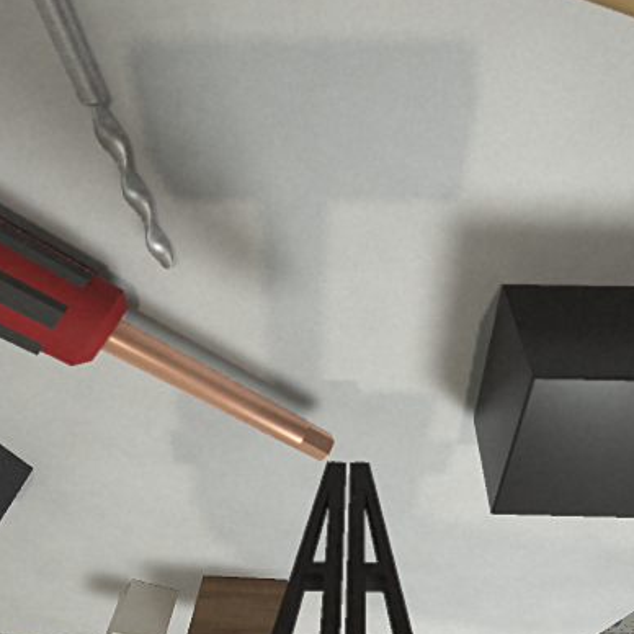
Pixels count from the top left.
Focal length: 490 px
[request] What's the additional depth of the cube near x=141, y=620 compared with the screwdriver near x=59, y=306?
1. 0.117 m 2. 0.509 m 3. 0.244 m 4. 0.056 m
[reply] 1
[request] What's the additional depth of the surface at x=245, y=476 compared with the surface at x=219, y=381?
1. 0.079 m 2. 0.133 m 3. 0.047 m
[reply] 3
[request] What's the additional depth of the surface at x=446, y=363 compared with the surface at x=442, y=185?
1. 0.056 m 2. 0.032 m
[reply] 2
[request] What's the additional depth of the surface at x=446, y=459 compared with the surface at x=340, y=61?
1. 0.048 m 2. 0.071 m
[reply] 2
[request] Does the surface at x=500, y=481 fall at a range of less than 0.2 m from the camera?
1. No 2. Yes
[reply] 2
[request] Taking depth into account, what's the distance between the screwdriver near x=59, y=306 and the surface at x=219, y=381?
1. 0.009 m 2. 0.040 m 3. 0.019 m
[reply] 2
